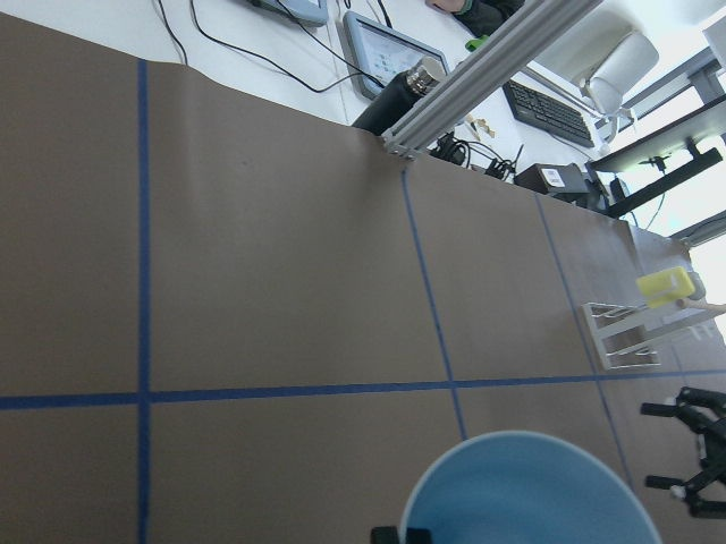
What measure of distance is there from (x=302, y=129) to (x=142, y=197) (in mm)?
268

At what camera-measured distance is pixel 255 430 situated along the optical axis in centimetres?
50.9

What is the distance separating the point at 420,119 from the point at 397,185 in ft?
0.339

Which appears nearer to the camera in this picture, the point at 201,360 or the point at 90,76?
the point at 201,360

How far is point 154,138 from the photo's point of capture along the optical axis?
22.62 inches

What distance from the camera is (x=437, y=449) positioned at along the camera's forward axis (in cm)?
64.3

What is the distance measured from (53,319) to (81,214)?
0.106 meters

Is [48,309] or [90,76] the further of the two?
[90,76]

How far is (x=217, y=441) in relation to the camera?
48.1cm

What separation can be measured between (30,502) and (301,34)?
893 millimetres

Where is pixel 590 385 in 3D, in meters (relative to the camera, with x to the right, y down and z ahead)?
(0.399, 0.195, 0.928)

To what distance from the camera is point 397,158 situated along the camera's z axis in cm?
84.4

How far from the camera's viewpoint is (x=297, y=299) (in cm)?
60.5

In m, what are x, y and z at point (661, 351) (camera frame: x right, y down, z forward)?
(0.667, 0.172, 1.177)

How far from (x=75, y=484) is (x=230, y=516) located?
0.131m

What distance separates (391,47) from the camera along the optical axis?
113.8cm

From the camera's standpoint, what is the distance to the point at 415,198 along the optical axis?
0.830 meters

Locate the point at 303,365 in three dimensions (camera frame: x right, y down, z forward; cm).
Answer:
(-6.5, 9.8, 57.3)

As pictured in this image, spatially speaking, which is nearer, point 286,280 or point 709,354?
point 286,280

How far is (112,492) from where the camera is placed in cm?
41.4

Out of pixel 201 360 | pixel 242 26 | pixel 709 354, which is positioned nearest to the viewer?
pixel 201 360

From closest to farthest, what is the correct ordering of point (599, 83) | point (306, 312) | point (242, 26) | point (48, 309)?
point (48, 309), point (306, 312), point (242, 26), point (599, 83)

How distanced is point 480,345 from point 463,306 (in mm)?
62
